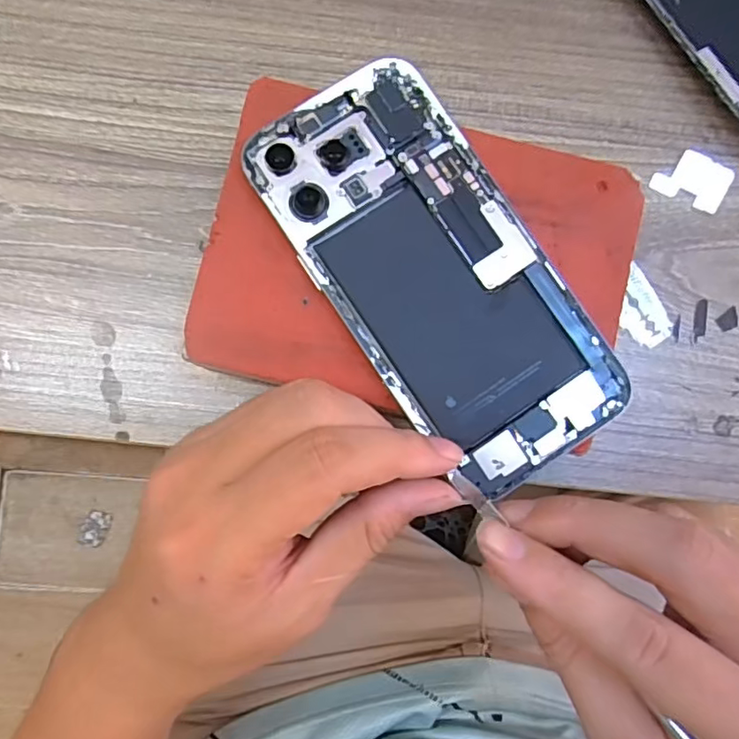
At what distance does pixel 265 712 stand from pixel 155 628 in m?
0.21

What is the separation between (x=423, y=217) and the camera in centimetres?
21.6

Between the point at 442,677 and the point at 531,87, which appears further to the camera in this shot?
the point at 442,677

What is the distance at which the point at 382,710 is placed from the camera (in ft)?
1.08

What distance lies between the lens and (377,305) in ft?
0.70

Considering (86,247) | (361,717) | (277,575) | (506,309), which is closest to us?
(277,575)

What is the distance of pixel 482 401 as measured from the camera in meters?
0.21

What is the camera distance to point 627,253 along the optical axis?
0.23 m

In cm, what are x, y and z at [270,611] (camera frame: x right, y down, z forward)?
(-3.3, 8.0, 19.0)

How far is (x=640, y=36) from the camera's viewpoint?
277 millimetres

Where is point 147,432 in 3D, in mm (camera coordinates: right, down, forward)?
(-97, 27, 249)

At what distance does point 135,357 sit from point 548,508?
0.18 meters

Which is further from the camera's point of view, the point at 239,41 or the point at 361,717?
the point at 361,717

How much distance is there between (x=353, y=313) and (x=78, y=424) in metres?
0.13

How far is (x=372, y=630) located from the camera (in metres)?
0.41

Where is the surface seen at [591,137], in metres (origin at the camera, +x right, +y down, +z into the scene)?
(0.105, -0.110, 0.271)

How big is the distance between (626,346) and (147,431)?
0.22 metres

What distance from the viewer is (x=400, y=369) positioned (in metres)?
0.21

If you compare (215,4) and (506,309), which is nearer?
(506,309)

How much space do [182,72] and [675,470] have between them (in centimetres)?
28.8

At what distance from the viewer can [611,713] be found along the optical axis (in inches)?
7.20

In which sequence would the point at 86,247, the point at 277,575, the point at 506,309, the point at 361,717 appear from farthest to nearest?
the point at 361,717
the point at 86,247
the point at 506,309
the point at 277,575

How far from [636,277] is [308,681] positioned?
1.060ft
